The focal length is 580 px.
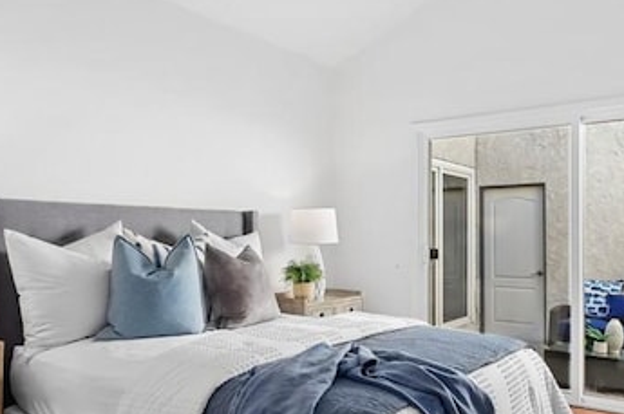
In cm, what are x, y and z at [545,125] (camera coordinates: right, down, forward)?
(166, -57, 413)

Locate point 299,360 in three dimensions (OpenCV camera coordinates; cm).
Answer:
(-4, 54, 198)

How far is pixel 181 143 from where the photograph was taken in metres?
3.94

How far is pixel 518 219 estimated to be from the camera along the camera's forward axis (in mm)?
4409

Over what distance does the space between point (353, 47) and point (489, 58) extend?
122 centimetres

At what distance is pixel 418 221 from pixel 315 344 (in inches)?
103

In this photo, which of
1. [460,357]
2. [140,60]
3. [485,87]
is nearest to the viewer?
[460,357]

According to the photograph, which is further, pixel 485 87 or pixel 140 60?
pixel 485 87

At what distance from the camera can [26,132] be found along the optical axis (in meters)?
3.10

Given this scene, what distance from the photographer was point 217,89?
4.22m

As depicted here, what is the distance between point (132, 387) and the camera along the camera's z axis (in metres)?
2.00

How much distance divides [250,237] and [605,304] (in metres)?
2.49

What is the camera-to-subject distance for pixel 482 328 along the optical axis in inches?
183

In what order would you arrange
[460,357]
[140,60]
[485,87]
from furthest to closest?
1. [485,87]
2. [140,60]
3. [460,357]

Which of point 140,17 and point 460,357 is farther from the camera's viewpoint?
point 140,17

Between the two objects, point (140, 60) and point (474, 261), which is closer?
point (140, 60)

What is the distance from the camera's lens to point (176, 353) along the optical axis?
2.10m

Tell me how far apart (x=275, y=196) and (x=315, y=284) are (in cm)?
83

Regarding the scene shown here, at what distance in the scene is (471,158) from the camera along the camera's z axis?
463 cm

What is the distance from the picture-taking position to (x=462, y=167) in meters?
4.69

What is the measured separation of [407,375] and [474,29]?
132 inches

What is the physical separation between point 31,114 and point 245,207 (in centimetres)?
168

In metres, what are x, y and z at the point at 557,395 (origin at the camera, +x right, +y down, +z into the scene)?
(1.12, 0.86, 2.55)
